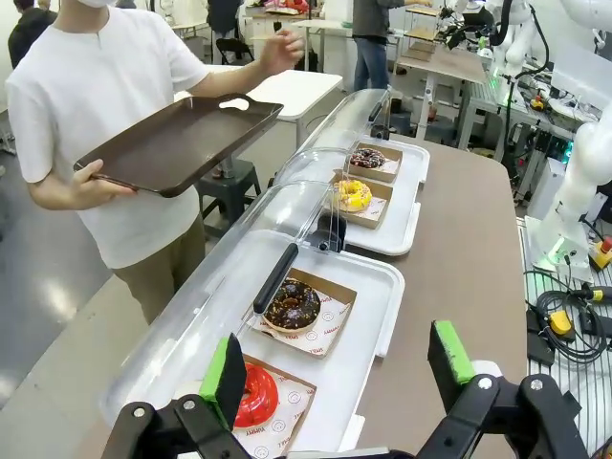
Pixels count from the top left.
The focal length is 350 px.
lens-to-point (291, 113) distance ... 46 in
lens-to-point (437, 68) distance ... 74 in
lens-to-point (248, 229) distance ... 26 in
